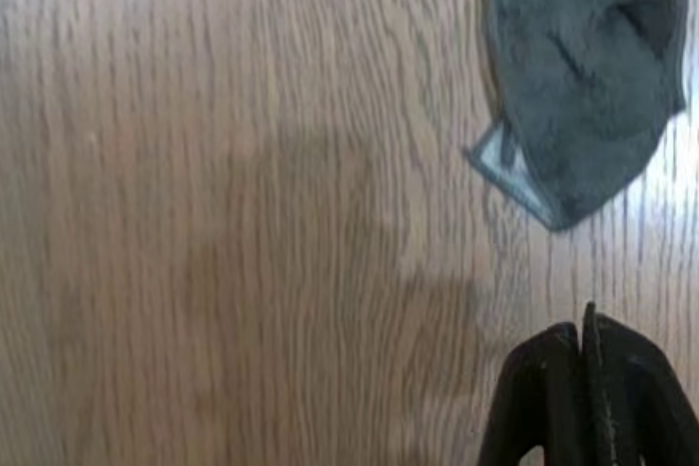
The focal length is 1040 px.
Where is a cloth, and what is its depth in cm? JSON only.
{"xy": [584, 58], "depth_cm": 43.9}
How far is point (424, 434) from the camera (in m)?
0.54
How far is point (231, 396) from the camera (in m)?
0.54
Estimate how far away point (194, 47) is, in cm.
50.8
